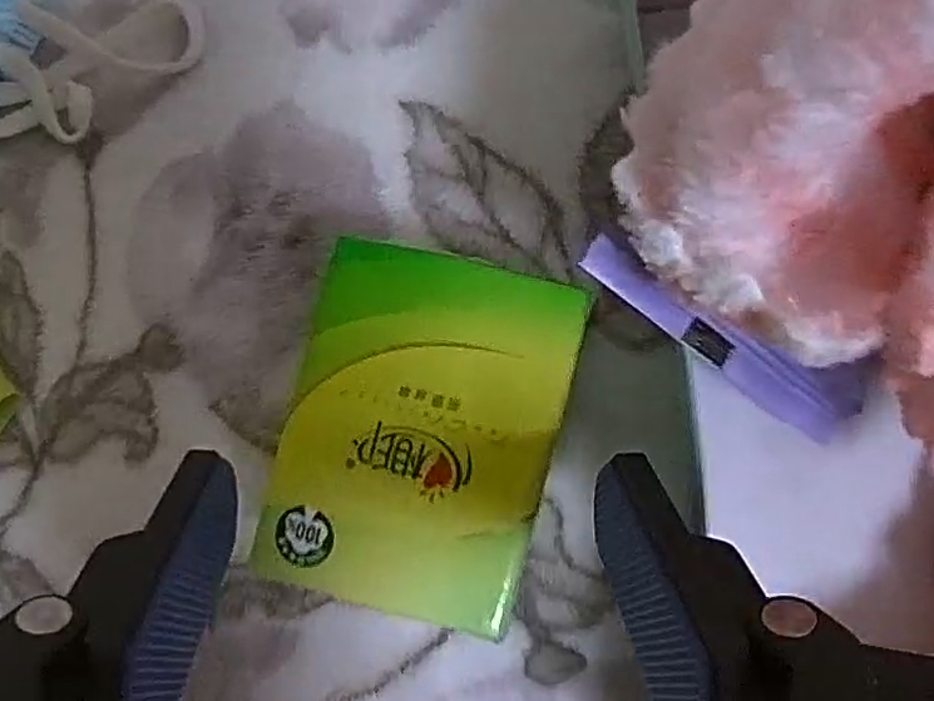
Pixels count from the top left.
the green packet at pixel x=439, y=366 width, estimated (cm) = 4.4
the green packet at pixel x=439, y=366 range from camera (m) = 0.128
